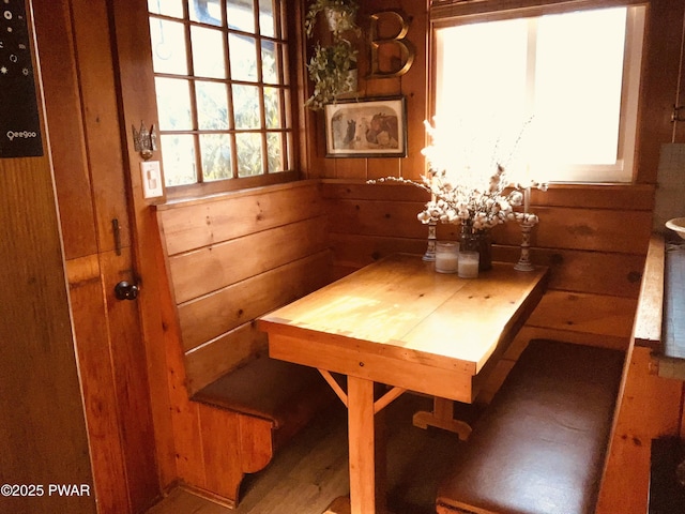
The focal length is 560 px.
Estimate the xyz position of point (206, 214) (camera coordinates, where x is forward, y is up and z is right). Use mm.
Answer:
(2242, 169, -544)

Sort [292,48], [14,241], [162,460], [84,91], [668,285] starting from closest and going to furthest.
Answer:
[14,241] → [668,285] → [84,91] → [162,460] → [292,48]

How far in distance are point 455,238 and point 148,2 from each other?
1.65 metres

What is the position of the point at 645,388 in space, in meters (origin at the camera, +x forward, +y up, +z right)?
(1.05, -0.25, 0.57)

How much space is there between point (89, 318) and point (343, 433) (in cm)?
131

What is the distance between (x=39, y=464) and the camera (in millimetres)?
838

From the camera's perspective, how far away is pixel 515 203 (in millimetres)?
2305

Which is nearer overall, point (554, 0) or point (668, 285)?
point (668, 285)

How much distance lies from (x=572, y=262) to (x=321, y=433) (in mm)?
1385

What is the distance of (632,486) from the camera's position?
44.6 inches

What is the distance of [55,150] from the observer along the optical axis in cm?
173

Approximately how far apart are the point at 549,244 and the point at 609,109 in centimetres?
62

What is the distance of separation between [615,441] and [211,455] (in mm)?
1535

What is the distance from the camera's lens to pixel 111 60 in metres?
1.88

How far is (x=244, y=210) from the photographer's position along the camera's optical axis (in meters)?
2.44

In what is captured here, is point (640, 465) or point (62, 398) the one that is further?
point (640, 465)

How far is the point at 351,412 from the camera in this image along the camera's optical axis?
5.78 feet

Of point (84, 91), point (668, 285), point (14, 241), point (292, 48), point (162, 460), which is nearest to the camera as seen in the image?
point (14, 241)

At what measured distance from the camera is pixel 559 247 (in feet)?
8.13

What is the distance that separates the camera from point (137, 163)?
1977 millimetres

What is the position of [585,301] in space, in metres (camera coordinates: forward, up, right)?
(2.46, -0.19, 1.06)

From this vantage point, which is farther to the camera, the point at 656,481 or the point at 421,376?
the point at 421,376

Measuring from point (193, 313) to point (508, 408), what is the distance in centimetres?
121
